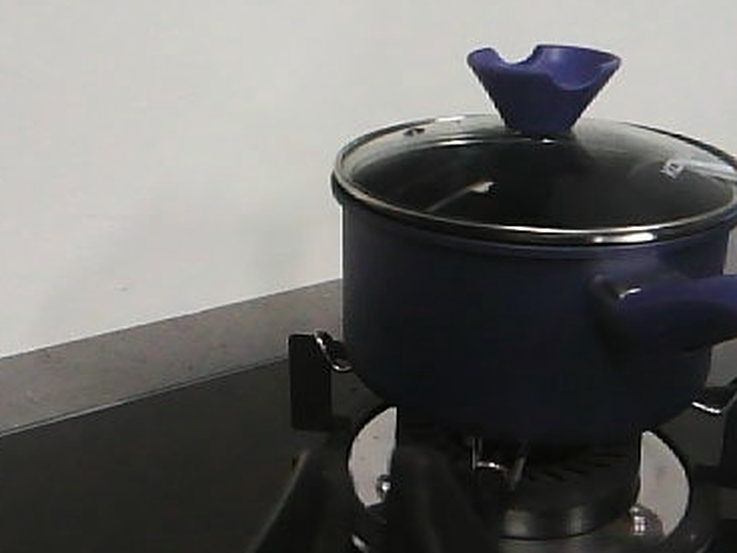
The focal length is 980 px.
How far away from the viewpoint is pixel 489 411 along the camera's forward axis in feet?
1.200

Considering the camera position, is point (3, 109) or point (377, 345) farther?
point (3, 109)

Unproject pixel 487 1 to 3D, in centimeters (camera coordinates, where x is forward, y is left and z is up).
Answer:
(67.9, -8.3, 19.1)

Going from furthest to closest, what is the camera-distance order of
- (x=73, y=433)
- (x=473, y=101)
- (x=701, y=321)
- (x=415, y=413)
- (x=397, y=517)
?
(x=473, y=101) > (x=73, y=433) > (x=415, y=413) > (x=701, y=321) > (x=397, y=517)

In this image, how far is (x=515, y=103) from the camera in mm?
384

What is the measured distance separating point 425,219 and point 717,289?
0.340 feet

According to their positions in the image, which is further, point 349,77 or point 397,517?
point 349,77

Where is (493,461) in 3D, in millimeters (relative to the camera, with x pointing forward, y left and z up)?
(376, -47, -70)

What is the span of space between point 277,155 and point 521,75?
28.2cm

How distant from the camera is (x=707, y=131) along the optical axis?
0.847m

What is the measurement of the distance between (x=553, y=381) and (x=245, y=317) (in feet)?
1.011

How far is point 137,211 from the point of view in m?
0.588

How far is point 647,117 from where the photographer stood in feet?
2.632

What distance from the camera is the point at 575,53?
0.404 metres

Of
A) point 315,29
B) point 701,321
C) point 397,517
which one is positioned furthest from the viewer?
point 315,29

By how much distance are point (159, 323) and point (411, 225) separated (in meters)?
0.305

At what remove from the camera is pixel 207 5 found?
568 millimetres

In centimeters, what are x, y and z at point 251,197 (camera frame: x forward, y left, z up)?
(62.7, 7.5, 5.0)

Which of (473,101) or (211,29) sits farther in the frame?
(473,101)

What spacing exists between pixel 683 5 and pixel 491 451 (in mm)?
532

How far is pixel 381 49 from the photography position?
2.112 ft

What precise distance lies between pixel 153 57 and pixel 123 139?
0.050 m

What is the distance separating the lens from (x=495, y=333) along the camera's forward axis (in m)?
0.352
